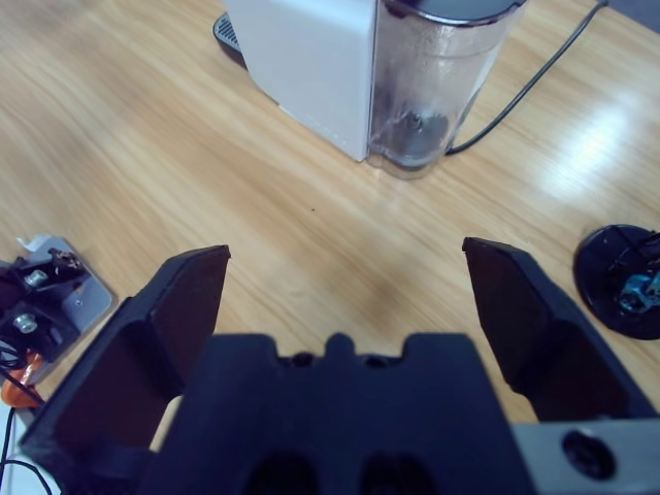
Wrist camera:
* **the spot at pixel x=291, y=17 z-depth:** 9.3 in
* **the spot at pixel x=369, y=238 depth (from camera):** 12.2 in
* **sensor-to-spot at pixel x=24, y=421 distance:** 10.7 in
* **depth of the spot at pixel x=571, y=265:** 11.6 in
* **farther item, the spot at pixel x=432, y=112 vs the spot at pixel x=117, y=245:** the spot at pixel x=117, y=245
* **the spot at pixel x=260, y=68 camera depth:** 12.9 in
